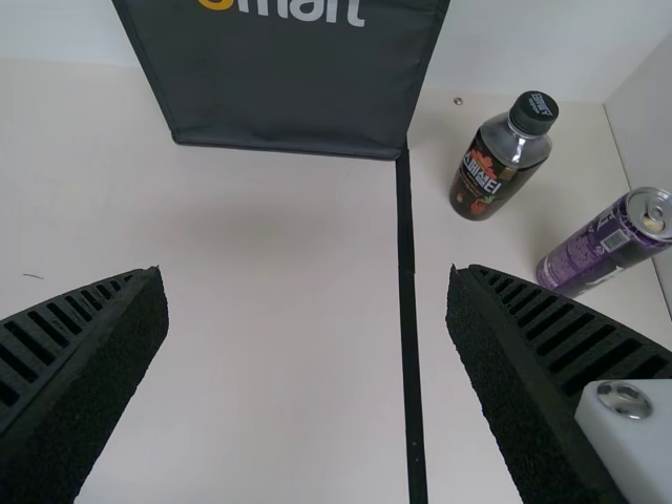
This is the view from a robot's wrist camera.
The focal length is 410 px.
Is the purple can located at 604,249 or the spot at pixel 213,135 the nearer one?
The purple can located at 604,249 is nearer the lens.
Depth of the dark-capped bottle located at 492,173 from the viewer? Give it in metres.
0.427 m, roughly.
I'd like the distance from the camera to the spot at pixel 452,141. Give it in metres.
Close to 0.565 m.
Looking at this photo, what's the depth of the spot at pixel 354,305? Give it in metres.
That's 0.454 m.
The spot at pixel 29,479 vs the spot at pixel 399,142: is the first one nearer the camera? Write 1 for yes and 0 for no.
1
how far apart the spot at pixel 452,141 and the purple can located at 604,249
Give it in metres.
I get 0.255 m.
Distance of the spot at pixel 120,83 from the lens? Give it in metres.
I'd say 0.564 m.
